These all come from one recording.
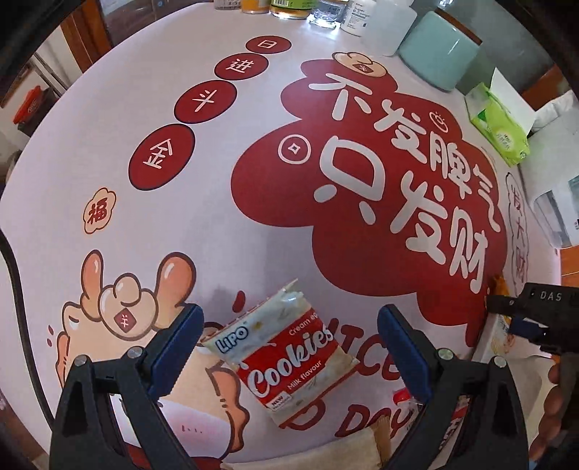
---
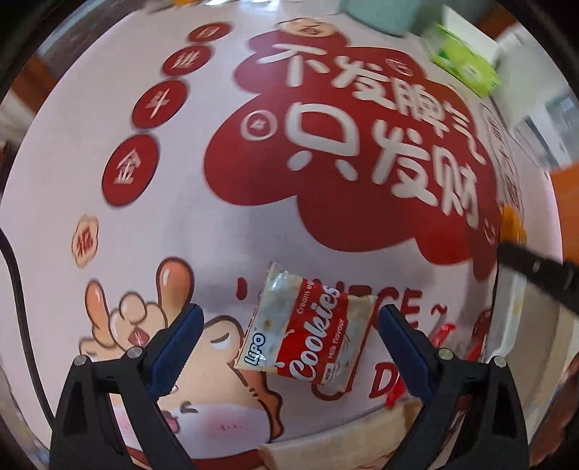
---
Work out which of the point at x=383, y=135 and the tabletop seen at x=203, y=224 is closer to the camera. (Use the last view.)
The tabletop seen at x=203, y=224
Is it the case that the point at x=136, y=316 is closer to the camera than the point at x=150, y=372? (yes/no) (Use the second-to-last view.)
No
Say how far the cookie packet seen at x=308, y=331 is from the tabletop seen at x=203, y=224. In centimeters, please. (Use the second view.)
9.0 centimeters
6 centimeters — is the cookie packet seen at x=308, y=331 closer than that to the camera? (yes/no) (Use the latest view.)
No
